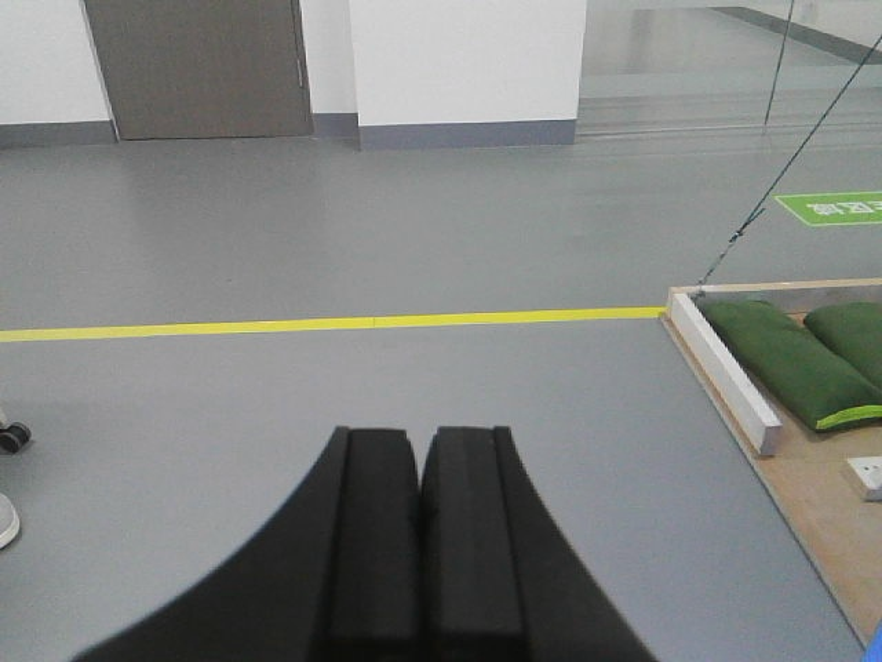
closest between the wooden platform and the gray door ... The wooden platform.
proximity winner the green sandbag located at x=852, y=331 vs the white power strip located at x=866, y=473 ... The white power strip.
